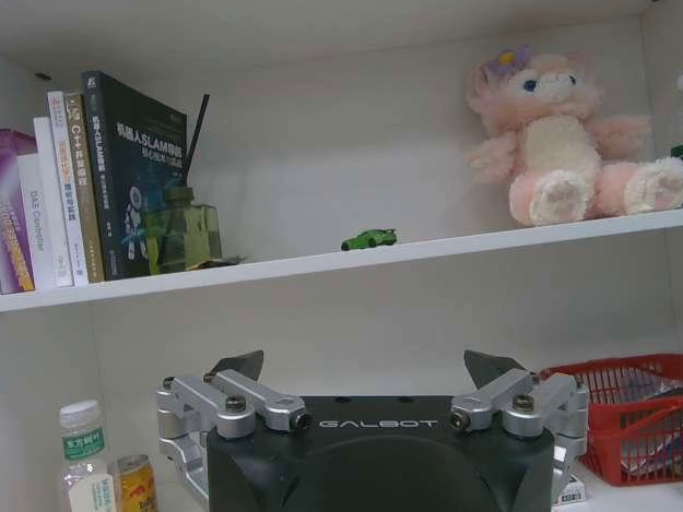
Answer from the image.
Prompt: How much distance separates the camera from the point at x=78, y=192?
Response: 523 mm

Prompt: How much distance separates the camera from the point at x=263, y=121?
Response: 708 mm

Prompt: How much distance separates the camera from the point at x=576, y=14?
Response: 670 mm

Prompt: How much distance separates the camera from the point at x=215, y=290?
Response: 712 mm

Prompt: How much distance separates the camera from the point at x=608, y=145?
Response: 589 mm

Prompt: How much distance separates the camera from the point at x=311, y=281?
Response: 711 mm

